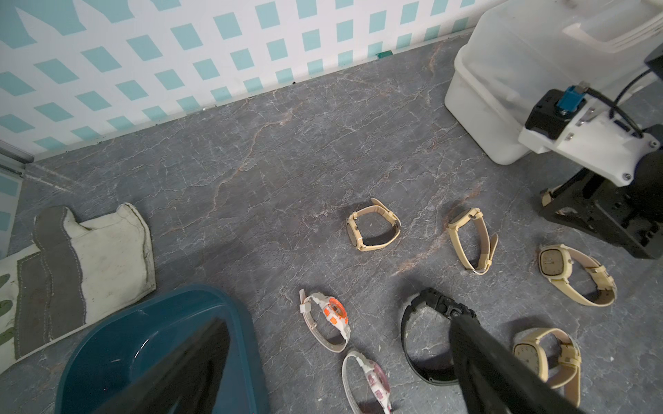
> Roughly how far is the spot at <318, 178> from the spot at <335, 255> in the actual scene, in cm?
approx. 10.9 cm
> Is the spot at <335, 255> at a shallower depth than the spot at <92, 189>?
yes
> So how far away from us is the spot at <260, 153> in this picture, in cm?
approx. 36.1 cm
